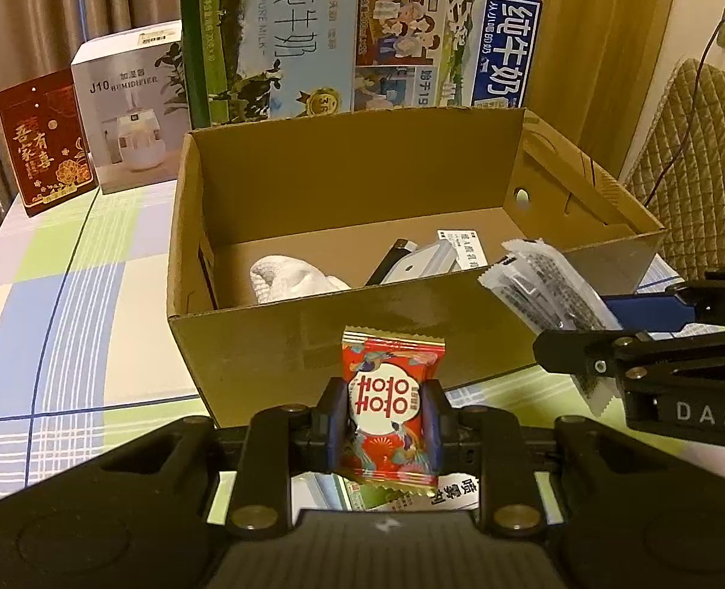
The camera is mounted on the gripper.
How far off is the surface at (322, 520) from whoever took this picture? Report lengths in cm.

That's 6.2 cm.

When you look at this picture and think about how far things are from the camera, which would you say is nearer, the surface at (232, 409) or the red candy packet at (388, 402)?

The red candy packet at (388, 402).

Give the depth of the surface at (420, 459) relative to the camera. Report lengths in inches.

Maybe 5.4 in.

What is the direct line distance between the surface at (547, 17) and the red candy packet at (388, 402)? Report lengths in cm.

approx 76.8 cm

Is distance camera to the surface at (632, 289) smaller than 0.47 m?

yes

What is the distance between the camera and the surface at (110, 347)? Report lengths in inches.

Around 13.4 in.

